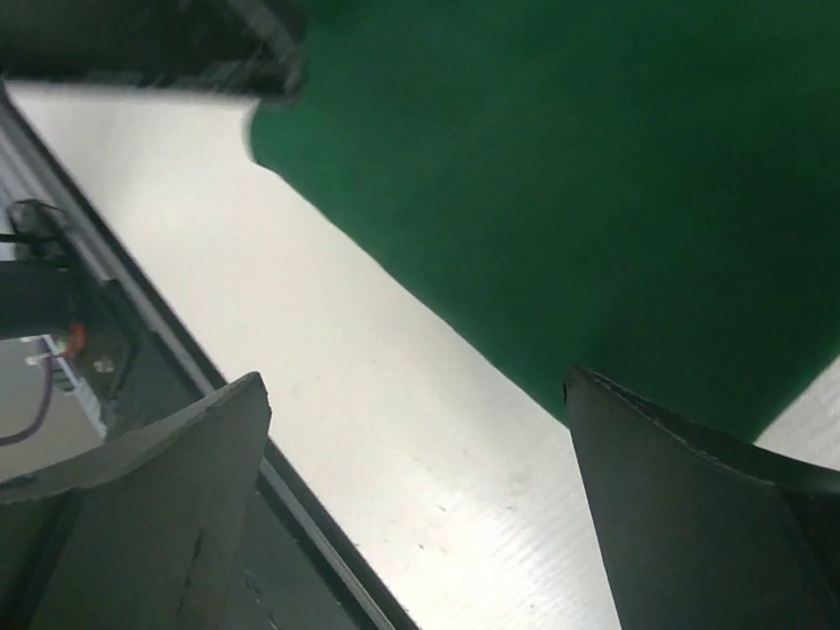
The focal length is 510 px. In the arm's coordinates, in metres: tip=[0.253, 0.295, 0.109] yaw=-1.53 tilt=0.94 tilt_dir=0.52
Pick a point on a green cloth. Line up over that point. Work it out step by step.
Green cloth: at (599, 180)
Where the gripper would land: (509, 353)
Gap right in the image ≈ 0.034 m
Gap up in the image ≈ 0.065 m
Image right, in the arm's axes = (cos(yaw), sin(yaw)) = (cos(-1.53), sin(-1.53)) = (0.041, -0.999)
Image up, in the arm's axes = (-sin(yaw), cos(yaw)) = (0.999, 0.041)
Move = gap right × image right + gap up × image up = 0.034 × (0.041, -0.999) + 0.065 × (0.999, 0.041) = (0.066, -0.031) m
New position = tip + move = (0.253, 0.295) + (0.066, -0.031) = (0.319, 0.264) m
Length of the move = √(0.066² + (-0.031)²) = 0.073 m
Lined up to begin with (within 0.02 m)? 0.073 ≥ 0.02, so no
